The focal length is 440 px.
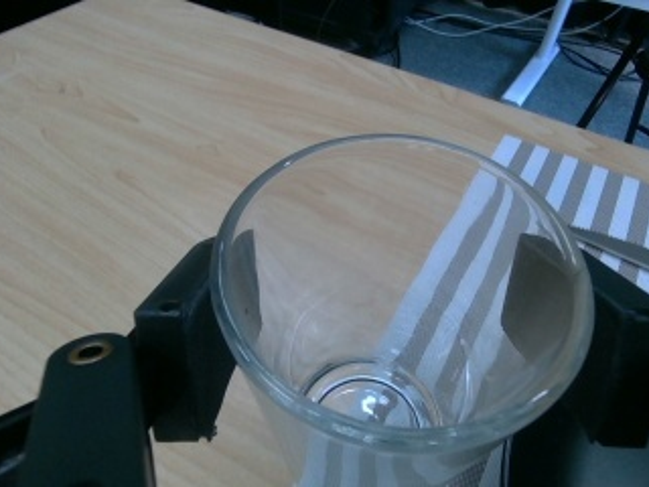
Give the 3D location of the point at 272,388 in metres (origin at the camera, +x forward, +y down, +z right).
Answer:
(0.062, 0.020, -0.007)

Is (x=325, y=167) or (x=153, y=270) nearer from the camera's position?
(x=325, y=167)

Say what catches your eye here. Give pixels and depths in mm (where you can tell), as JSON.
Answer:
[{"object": "striped placemat", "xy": [619, 218], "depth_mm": 299}, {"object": "clear drinking glass", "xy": [402, 305]}]

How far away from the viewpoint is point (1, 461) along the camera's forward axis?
0.210 ft

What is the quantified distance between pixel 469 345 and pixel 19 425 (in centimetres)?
10.3

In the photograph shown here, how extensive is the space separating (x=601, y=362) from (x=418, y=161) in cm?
5.1

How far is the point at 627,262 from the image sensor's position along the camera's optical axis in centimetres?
27.3

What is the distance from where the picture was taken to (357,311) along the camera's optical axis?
6.14 inches

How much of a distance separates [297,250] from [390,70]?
36.8cm

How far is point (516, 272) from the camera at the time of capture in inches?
3.63

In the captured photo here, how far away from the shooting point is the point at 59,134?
1.183 feet

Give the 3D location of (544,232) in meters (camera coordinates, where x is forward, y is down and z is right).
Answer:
(0.083, -0.002, 0.042)

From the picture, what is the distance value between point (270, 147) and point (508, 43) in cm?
177.8

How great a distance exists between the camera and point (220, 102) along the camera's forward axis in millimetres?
390

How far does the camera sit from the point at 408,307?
148 mm

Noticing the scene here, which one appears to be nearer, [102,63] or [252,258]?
[252,258]

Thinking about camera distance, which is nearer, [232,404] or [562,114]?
[232,404]

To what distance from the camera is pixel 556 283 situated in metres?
0.08
